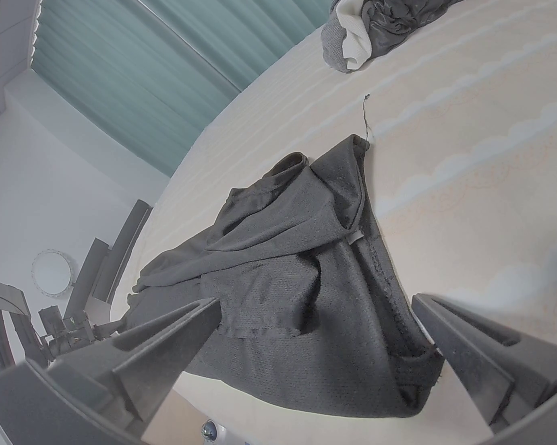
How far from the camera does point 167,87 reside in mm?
1558

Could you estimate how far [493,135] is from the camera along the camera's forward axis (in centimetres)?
8.0

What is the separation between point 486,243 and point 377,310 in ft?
0.21

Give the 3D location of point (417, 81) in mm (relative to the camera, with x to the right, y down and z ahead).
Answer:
(134, -138, 148)

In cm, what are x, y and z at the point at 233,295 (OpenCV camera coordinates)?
(-3.8, 6.1, 17.4)

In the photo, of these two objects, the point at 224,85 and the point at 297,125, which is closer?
the point at 297,125

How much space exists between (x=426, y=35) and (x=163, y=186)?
2.87 m

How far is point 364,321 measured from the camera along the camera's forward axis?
0.317ft

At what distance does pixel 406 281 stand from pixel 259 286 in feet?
0.33

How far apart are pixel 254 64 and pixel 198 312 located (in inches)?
69.63

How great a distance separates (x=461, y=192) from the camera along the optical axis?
0.292ft

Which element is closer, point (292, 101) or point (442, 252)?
point (442, 252)

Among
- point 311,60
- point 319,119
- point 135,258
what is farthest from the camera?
point 135,258

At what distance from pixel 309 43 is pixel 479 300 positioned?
0.97m

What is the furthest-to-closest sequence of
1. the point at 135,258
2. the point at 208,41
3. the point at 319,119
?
the point at 208,41 → the point at 135,258 → the point at 319,119

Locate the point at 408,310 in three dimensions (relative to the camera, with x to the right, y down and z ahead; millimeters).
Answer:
(62, 45, 88)

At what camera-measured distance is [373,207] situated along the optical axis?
0.13 m

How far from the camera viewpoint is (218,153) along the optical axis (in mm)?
576

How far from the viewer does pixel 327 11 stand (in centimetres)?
93.6

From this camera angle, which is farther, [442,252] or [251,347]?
[251,347]

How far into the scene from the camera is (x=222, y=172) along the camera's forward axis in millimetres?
438

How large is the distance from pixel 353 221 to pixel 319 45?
67.9 centimetres

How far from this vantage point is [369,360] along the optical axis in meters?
0.08
